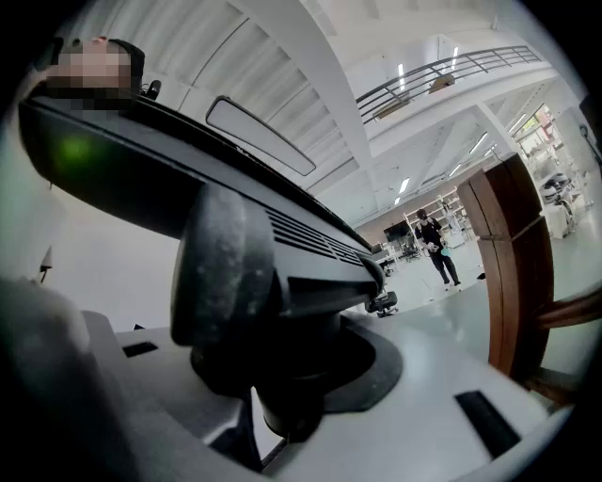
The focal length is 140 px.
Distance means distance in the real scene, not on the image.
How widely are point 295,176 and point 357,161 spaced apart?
108.0 cm

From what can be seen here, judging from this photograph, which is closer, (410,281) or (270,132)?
(270,132)

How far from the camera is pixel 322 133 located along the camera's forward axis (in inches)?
58.91

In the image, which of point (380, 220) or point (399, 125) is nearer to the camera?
point (399, 125)

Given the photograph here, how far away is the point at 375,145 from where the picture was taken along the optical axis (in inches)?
73.86

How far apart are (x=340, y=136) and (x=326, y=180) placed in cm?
90.5

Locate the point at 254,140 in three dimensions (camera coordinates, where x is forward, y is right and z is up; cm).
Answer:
(91.4, -34.6, 74.0)

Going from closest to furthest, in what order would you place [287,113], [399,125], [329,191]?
[287,113] < [399,125] < [329,191]

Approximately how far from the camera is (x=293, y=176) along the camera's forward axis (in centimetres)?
218.3

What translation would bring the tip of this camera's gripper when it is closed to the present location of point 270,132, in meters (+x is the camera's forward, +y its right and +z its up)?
(0.797, -0.218, 0.853)

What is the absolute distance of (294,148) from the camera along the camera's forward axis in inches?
45.21

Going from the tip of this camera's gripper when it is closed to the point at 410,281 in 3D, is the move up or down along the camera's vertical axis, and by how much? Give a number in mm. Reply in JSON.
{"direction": "down", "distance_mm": 1160}

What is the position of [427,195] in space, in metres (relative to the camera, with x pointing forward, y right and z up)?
(5.169, 5.963, 2.045)

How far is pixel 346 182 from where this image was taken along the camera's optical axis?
2.983 m

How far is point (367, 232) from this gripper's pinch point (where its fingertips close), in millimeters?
7543

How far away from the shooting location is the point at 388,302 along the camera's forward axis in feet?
6.779

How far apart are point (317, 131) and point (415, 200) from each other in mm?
6673

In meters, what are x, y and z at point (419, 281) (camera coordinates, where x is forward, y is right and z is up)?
(3.083, 3.203, -1.139)

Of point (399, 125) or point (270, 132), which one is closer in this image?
point (270, 132)

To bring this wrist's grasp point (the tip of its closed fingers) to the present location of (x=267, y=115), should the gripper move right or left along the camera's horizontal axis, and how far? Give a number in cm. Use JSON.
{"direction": "left", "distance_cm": 30.2}

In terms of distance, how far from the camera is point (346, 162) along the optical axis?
2270mm

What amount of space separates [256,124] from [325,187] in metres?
1.893

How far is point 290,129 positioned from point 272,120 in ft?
0.814

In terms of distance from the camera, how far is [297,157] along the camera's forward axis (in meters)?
1.280

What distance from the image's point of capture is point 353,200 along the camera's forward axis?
431.1 centimetres

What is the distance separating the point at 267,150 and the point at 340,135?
1.190 meters

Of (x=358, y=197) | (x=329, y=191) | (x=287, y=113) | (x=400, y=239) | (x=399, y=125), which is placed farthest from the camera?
(x=400, y=239)
